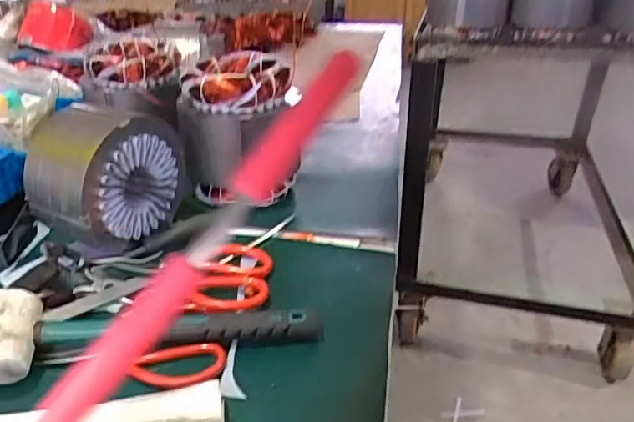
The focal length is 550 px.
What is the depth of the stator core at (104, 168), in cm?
60.9
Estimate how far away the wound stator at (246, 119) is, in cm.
69.3
